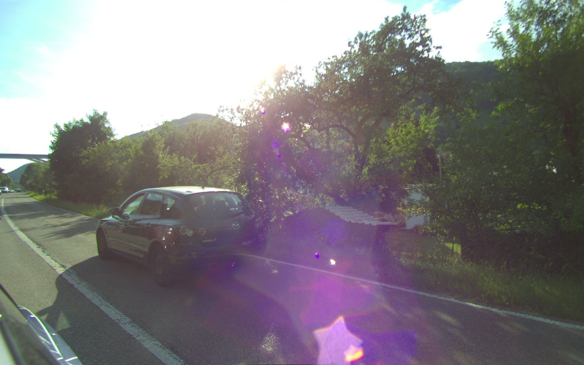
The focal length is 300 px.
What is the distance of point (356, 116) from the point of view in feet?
35.8

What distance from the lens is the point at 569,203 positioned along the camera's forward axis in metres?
4.21

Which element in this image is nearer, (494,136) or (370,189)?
(494,136)

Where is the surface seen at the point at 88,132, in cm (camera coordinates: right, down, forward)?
(-1918, -455, 2921)

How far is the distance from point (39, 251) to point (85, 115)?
28.5 metres

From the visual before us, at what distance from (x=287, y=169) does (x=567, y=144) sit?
6.00 m

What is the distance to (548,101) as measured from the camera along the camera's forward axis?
4960 millimetres

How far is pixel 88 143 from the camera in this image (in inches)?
1095

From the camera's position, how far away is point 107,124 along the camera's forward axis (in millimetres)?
31748

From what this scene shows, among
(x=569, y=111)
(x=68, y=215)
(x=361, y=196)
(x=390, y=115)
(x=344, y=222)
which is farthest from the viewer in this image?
(x=68, y=215)

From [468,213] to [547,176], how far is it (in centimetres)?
183

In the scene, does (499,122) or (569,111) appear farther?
(499,122)

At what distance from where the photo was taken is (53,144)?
2817 centimetres

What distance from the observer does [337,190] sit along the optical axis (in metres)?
10.2

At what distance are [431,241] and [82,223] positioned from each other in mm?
15024

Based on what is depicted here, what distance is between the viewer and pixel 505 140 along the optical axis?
18.7ft

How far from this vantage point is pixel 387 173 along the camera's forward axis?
35.9ft

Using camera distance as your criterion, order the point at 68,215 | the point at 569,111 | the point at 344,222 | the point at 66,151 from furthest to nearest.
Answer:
the point at 66,151
the point at 68,215
the point at 344,222
the point at 569,111

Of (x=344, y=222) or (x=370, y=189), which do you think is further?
(x=370, y=189)

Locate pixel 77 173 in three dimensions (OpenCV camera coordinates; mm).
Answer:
(-17446, -631, 25173)

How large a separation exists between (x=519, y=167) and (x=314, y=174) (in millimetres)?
4905

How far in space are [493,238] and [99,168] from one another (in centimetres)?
2430

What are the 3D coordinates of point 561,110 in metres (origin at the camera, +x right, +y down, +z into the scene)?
(4.83, -1.21, 5.36)
